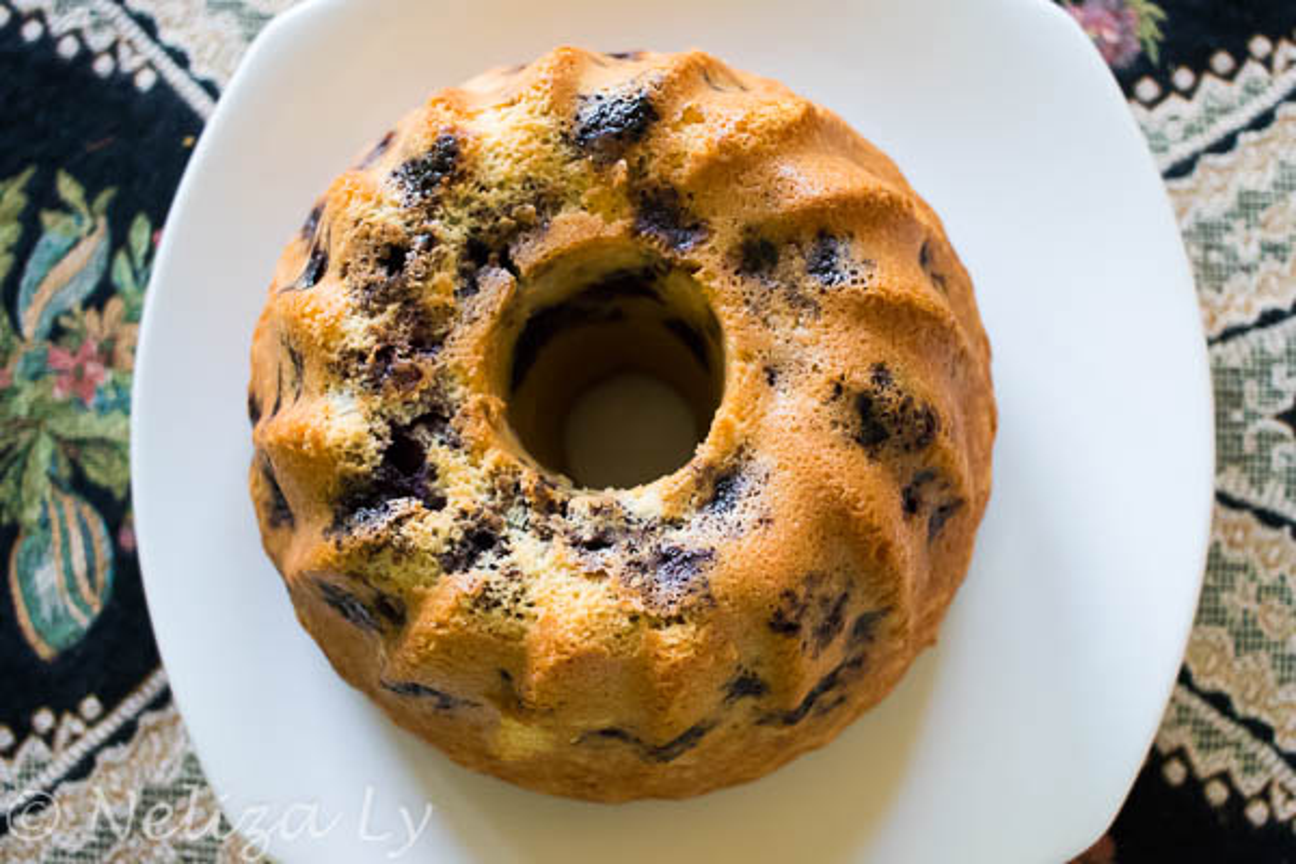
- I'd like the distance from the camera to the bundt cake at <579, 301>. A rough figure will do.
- 59 cm.
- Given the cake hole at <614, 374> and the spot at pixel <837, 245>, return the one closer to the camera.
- The spot at pixel <837, 245>.
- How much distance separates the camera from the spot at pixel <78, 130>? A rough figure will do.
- 77 cm.
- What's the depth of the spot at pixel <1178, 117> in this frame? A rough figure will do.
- 75 cm.
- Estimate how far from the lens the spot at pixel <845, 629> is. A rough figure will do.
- 56 cm.
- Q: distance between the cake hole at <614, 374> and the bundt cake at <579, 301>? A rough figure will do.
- 7 cm.
